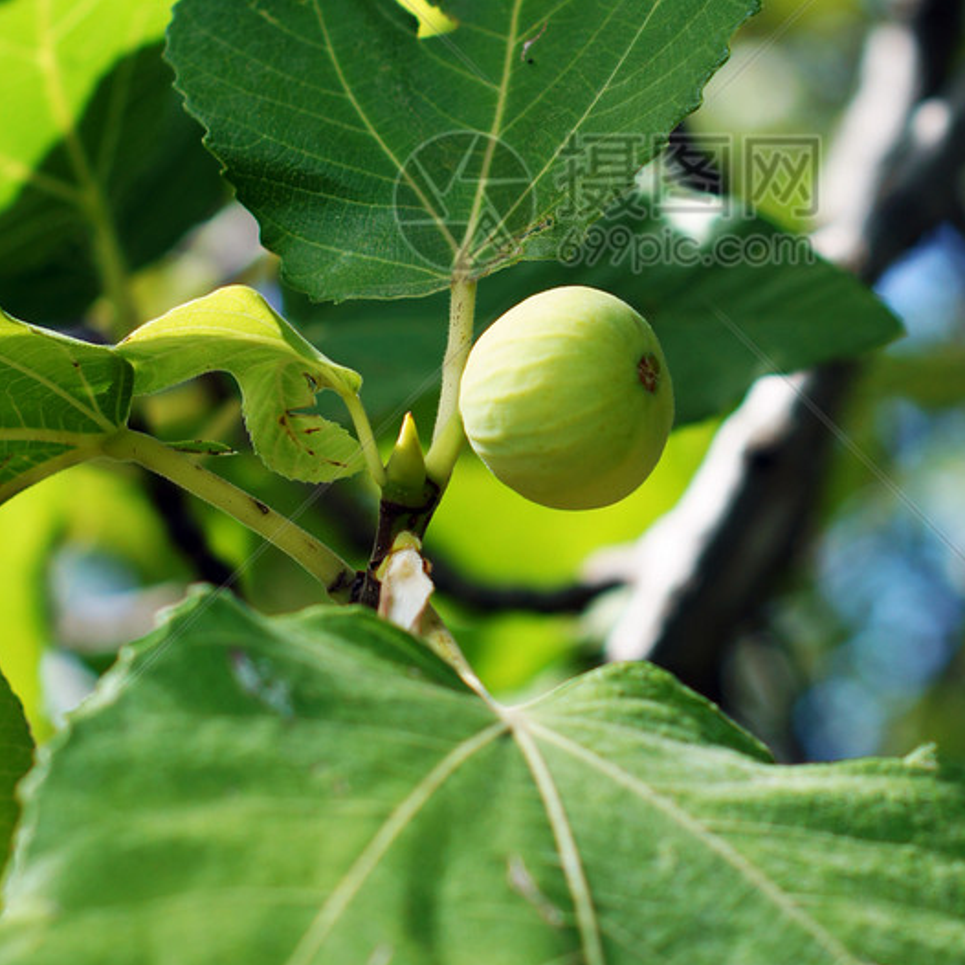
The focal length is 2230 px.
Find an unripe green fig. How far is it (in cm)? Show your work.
Location: (569, 399)
Opposite edges: (556, 287), (580, 505)
Size in pixels = √((580 - 556)² + (505 - 287)²) = 219 px
Real size ≈ 3.0 cm
Distance = focal length × real size / size in pixels = 2230 × 3.0 / 219 = 30.5 cm
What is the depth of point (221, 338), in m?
0.304
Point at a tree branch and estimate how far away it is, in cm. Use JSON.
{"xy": [943, 138], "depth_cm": 55.7}
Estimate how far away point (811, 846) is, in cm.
26.9
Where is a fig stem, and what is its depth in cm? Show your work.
Location: (232, 503)
Opposite edges: (112, 435), (354, 576)
Size in pixels = √((354 - 112)² + (576 - 435)²) = 280 px
Real size ≈ 3.9 cm
Distance = focal length × real size / size in pixels = 2230 × 3.9 / 280 = 31.1 cm
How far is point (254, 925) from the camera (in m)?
0.240
